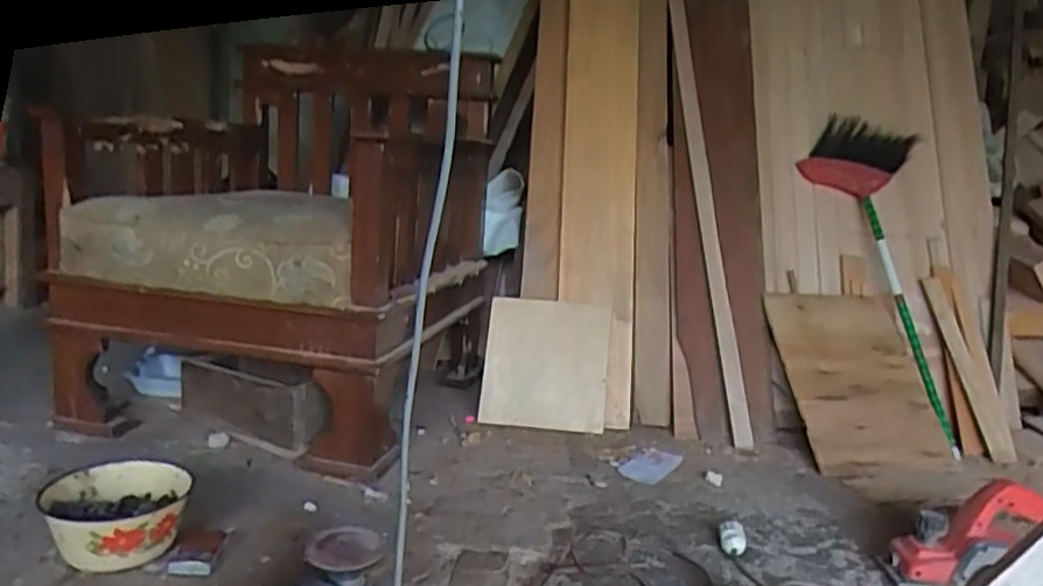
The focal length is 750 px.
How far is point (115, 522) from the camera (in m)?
0.979
